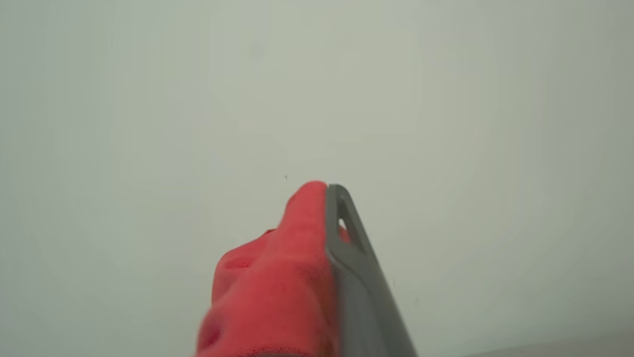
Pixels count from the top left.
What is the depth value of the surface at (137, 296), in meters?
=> Roughly 0.712 m.
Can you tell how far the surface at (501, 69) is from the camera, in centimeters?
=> Roughly 53.6 cm.
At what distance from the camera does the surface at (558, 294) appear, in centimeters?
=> Roughly 56.7 cm.
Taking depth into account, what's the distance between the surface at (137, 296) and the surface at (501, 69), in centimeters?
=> Roughly 74.2 cm.
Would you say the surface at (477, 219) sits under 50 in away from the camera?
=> Yes.
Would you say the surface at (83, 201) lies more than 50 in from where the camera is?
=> No.
